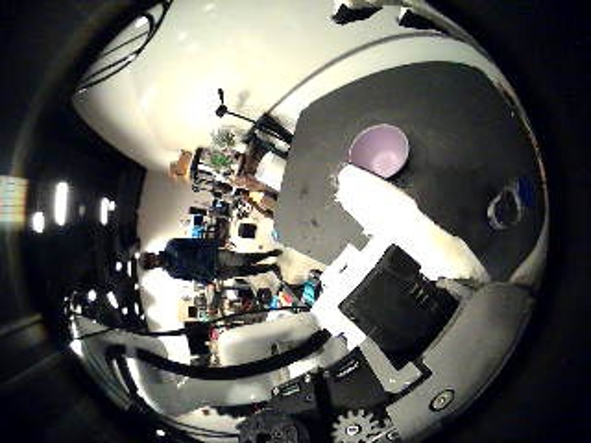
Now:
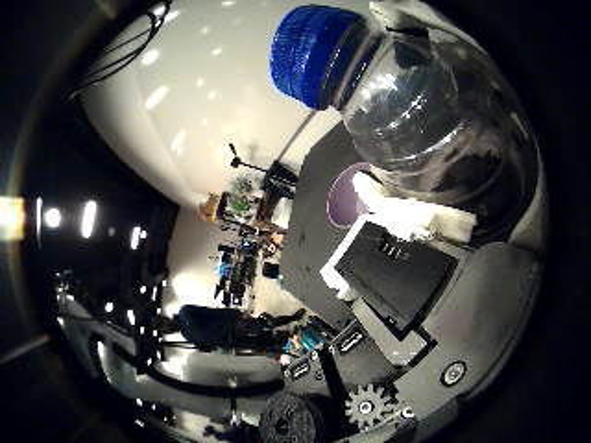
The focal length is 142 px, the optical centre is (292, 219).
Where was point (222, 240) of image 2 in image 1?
[193, 202]
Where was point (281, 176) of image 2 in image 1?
[270, 128]
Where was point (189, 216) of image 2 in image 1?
[158, 178]
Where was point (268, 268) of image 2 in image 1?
[246, 229]
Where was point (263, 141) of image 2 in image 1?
[255, 89]
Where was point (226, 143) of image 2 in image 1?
[211, 89]
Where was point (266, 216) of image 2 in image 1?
[249, 172]
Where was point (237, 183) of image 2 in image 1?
[217, 136]
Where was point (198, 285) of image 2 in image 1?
hidden
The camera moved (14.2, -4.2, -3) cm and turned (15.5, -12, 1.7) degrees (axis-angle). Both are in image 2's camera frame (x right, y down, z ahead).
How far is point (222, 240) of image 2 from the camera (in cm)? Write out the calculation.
Match in image 1: (193, 202)
Lens distortion: too large to triangulate
Depth by eye ≈ 562.6 cm
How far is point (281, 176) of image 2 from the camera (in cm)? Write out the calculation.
Match in image 1: (270, 128)
Lens distortion: too large to triangulate
Depth by eye ≈ 131.9 cm
